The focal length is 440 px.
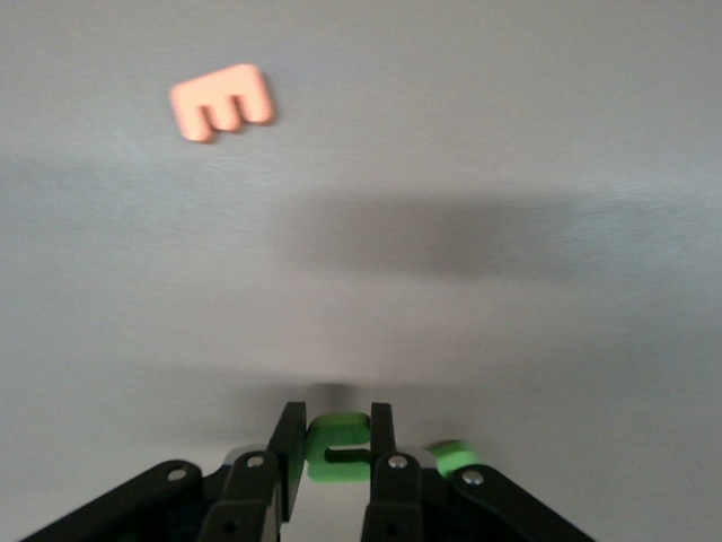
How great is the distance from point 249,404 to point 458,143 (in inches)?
5.20

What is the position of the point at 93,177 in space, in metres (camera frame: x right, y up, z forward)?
(-0.104, 0.038, 0.166)

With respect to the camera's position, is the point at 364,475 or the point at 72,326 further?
the point at 72,326

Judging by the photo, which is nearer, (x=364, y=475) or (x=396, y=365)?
(x=364, y=475)

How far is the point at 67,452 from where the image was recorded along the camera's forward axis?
0.602ft

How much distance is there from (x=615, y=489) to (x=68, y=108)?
0.873ft

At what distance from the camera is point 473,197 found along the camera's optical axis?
16.6 cm

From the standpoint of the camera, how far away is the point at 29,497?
18.7 centimetres

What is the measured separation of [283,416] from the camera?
5.84 inches

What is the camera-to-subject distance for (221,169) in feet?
0.543

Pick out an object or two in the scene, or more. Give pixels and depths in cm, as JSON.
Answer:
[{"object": "green letter", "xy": [336, 430], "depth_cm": 15.0}]

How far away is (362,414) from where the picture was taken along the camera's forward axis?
15.7 cm

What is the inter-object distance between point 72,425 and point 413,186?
0.562 feet

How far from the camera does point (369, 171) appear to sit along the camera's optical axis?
165 millimetres

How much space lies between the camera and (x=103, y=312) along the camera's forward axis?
17.4cm

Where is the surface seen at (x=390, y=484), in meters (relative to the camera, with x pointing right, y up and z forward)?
(0.006, -0.051, 0.107)

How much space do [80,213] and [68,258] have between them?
0.73 inches
